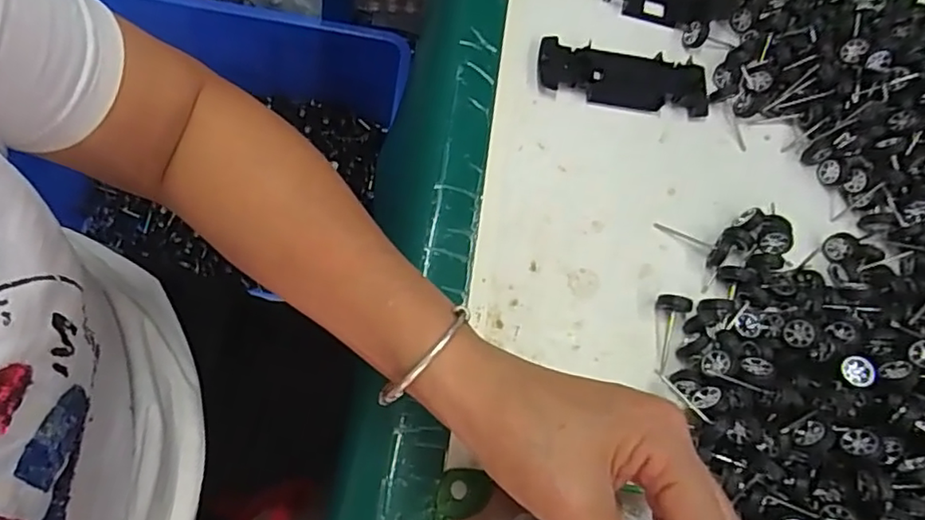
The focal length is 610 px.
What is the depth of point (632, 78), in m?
0.431
